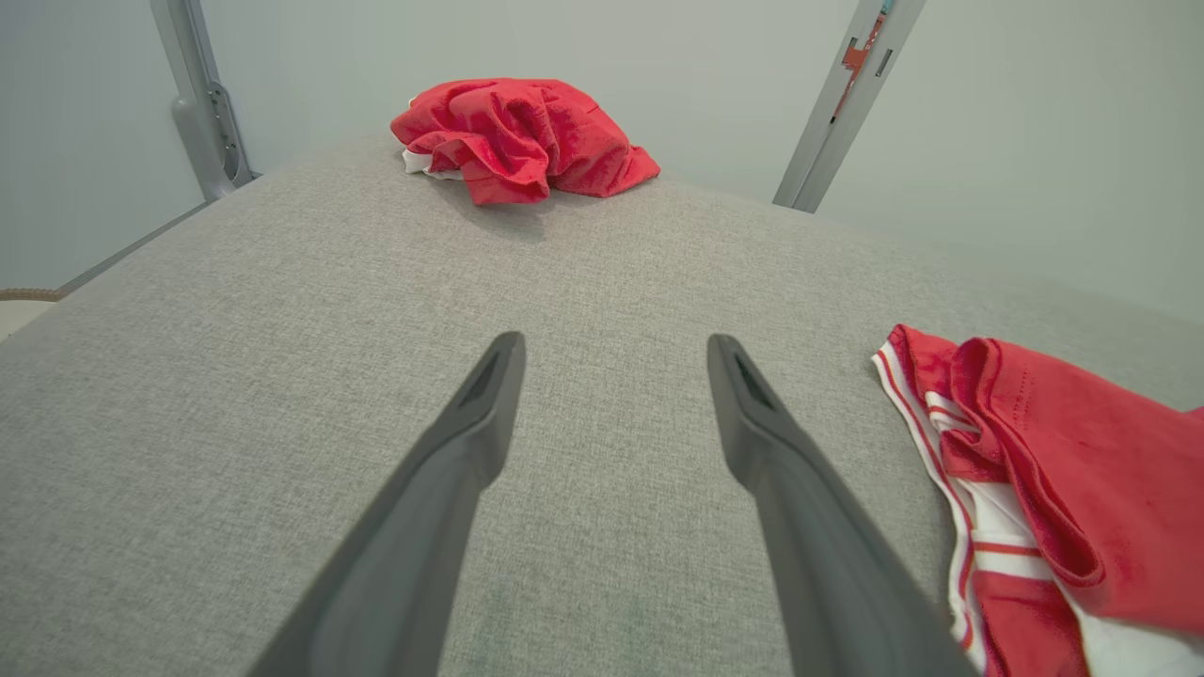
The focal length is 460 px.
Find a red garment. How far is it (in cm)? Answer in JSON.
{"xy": [524, 133], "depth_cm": 29.7}
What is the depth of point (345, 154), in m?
0.388
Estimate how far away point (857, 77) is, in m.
0.629
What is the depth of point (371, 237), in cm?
28.8
